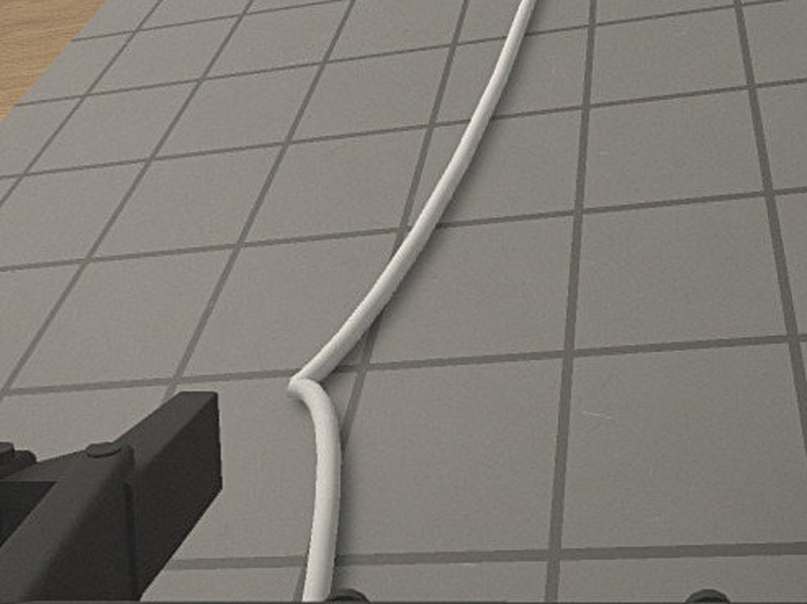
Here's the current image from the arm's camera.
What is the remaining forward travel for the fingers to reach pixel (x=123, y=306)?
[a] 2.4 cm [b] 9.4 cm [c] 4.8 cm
[b] 9.4 cm
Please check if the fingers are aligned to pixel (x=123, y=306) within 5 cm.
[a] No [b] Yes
[a] No
